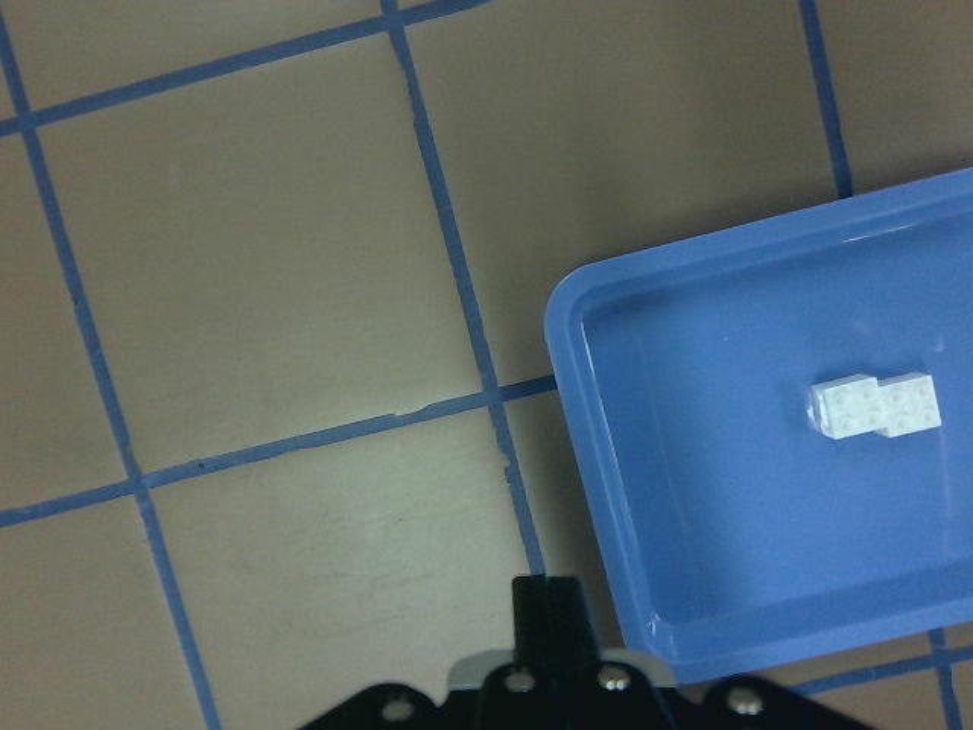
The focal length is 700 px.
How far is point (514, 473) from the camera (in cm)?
45.3
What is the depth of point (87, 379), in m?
0.455
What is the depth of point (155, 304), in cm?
44.9
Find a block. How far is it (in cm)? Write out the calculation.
Position in the image: (909, 403)
Edge pixels: (898, 377), (911, 432)
Apparent size = √((911 - 898)² + (432 - 377)²) = 57 px
Physical size ≈ 3.4 cm
Distance from the camera = focal length × physical size / apparent size = 700 × 3.4 / 57 = 41.8 cm
